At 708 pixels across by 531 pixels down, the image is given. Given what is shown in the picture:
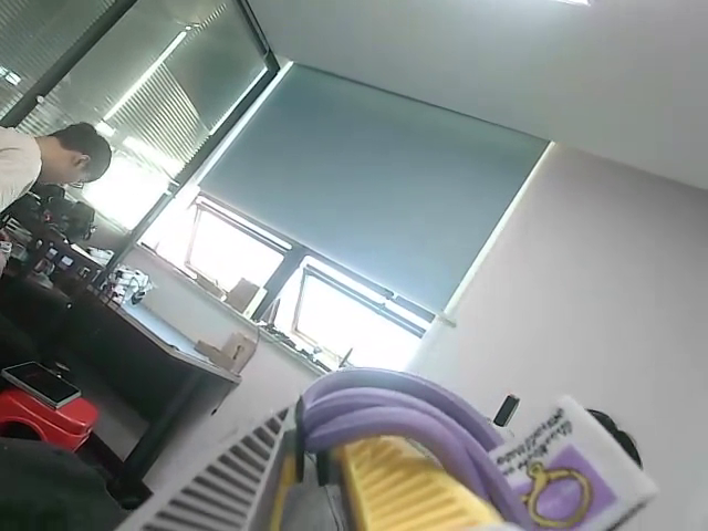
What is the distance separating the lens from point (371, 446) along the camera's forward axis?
10.2 centimetres

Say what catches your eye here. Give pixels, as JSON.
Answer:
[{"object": "purple-edged clear plastic pouch", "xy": [388, 404]}, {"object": "white ceiling", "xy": [441, 44]}]

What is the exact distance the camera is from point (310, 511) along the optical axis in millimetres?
500
